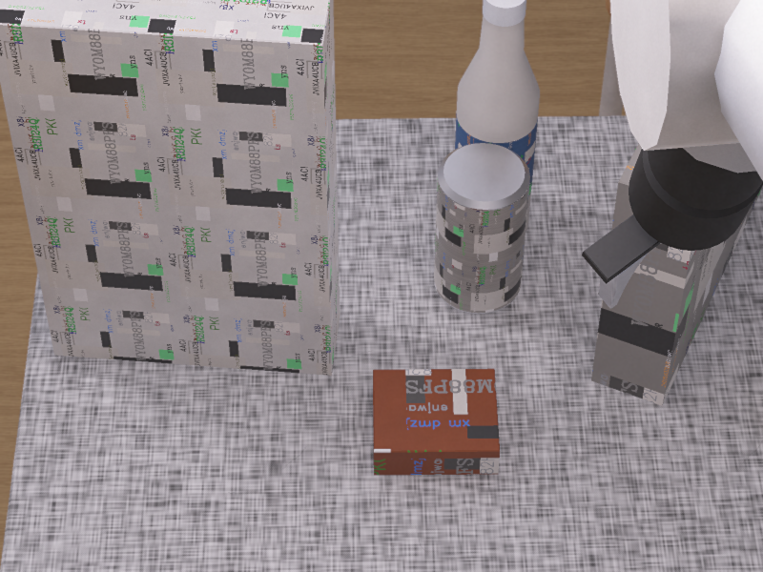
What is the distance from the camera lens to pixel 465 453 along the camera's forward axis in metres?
1.343

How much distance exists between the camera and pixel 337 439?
4.535 ft

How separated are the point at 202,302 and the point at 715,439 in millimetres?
377

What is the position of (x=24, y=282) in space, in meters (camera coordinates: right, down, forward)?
(-0.479, -0.004, 2.607)

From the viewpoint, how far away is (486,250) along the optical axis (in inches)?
55.12

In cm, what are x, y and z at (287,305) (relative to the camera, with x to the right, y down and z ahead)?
(-6.6, 1.4, 136.3)

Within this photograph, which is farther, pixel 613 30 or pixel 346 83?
pixel 346 83

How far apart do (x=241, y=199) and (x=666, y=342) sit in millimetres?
312

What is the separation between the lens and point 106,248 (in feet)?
4.379

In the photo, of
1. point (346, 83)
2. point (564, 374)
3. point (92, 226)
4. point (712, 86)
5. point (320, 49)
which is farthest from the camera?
point (346, 83)

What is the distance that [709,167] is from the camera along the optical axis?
80.2cm

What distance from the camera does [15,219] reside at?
2.682 metres

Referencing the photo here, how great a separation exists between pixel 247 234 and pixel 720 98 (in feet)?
2.182

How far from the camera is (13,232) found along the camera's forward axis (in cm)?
266.7

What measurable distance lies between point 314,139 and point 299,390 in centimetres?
24.3

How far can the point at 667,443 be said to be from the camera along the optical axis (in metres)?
1.381
